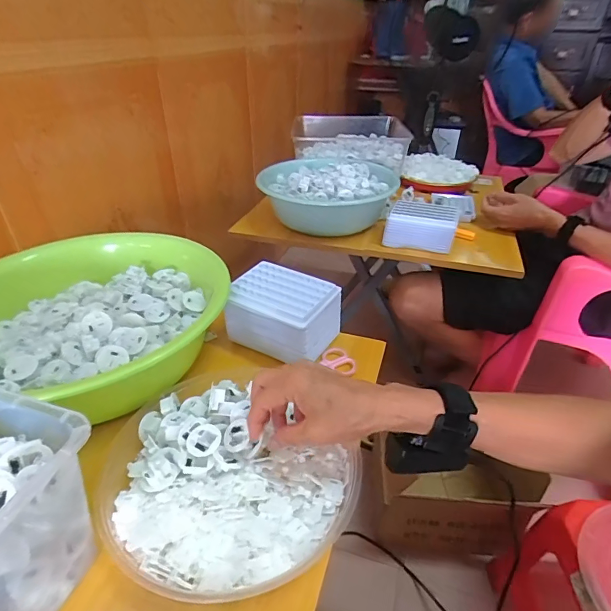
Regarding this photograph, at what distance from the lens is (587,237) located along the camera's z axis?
77.0cm

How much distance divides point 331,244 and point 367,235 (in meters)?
0.09

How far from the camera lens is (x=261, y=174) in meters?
0.87

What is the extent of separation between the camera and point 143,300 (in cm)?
56.3

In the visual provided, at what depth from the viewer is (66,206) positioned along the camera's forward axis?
747mm

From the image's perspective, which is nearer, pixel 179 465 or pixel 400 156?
pixel 179 465

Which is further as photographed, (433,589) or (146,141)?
(146,141)

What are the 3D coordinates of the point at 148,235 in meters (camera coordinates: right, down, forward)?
(-0.234, -0.104, 0.612)

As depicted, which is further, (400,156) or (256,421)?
(400,156)

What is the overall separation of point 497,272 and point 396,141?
0.45m

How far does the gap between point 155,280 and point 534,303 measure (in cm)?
75.4

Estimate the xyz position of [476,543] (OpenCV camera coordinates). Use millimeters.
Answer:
(332, 462, 799)

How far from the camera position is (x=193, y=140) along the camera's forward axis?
104.2cm

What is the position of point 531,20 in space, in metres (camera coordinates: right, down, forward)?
(0.868, -1.094, 1.576)

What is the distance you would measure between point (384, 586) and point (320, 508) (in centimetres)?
53.8

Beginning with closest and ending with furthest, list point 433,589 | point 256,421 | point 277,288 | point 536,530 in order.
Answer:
1. point 256,421
2. point 277,288
3. point 536,530
4. point 433,589

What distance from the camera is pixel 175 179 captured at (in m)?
1.05

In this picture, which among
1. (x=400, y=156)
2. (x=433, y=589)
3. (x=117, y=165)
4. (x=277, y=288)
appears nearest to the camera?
(x=277, y=288)

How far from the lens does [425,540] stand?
2.612ft

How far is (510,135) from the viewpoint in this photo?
174.8 cm

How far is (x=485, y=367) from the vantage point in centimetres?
97.8

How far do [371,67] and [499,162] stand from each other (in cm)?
74.3

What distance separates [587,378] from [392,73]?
5.259 feet
